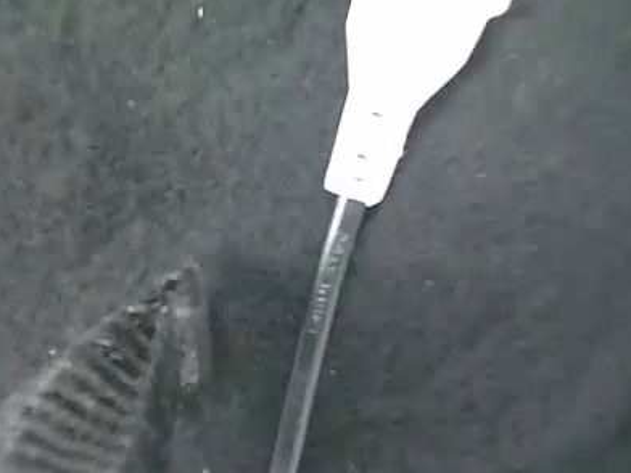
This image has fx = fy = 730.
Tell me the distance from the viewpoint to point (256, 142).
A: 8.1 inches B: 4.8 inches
B
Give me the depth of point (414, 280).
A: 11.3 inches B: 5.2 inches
B
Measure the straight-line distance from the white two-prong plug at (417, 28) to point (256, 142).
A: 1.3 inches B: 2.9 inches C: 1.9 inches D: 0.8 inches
A
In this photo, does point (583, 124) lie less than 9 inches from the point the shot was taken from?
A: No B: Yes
B
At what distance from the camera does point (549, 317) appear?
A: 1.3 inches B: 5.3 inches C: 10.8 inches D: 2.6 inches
B
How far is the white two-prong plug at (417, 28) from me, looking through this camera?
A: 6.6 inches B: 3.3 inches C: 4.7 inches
C
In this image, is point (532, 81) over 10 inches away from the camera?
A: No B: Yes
A
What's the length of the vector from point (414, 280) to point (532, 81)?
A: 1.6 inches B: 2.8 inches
A
